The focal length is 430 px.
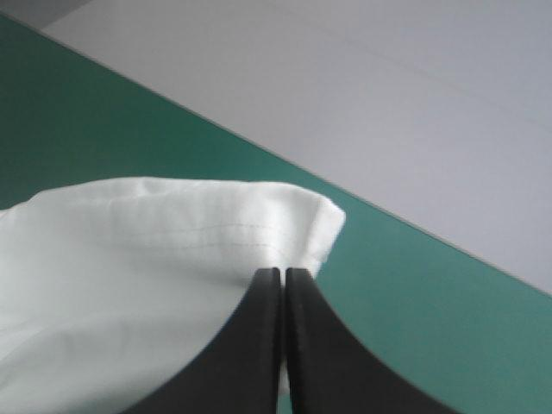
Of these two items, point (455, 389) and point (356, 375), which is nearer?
point (356, 375)

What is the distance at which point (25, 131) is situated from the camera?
1.752 ft

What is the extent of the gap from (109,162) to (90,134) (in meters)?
0.053

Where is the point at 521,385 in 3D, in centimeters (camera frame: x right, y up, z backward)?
(26.0, -21.0, -45.3)

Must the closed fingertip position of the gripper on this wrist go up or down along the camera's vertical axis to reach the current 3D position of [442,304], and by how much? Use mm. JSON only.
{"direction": "down", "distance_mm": 104}

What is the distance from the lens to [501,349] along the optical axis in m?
0.474

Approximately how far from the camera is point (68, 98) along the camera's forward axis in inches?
22.80

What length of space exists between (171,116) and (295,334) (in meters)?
0.546

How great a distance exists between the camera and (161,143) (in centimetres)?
56.3

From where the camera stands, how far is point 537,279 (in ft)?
1.784

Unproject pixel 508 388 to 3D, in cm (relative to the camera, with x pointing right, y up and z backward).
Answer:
(24.3, -21.1, -44.8)

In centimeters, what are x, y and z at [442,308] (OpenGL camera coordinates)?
(19.1, -13.9, -49.1)

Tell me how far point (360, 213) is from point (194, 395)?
1.655 ft

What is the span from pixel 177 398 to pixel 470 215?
599mm

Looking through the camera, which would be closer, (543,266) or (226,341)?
(226,341)

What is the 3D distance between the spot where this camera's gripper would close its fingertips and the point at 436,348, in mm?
405

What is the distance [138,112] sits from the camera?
1.927ft

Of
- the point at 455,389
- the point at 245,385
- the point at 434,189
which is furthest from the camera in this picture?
the point at 434,189

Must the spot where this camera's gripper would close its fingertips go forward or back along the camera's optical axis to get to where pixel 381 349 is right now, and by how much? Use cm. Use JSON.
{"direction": "forward", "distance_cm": 32.6}

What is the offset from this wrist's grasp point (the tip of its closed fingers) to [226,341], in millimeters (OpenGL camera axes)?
(-11, 3, 41)

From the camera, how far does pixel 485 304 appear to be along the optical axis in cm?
50.5

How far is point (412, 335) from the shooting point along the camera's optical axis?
1.526ft

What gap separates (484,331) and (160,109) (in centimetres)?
49.3

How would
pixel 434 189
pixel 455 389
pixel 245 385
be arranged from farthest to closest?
pixel 434 189
pixel 455 389
pixel 245 385

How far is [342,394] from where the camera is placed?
0.208 feet

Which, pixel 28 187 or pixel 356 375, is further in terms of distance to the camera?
pixel 28 187

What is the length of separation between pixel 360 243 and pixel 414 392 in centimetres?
46.9
